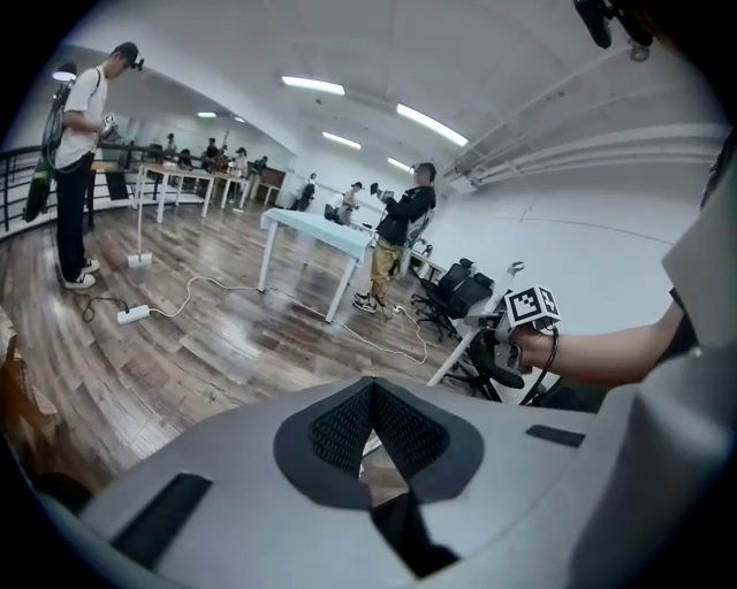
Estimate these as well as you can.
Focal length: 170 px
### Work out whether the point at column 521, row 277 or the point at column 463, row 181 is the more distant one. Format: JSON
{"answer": "point at column 463, row 181"}

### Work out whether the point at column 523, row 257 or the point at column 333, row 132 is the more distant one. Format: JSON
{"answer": "point at column 333, row 132"}

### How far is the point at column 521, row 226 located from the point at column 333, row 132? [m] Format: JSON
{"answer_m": 5.94}

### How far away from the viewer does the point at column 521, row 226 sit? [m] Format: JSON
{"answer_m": 2.09}

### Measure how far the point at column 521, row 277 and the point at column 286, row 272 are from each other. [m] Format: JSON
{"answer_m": 2.99}

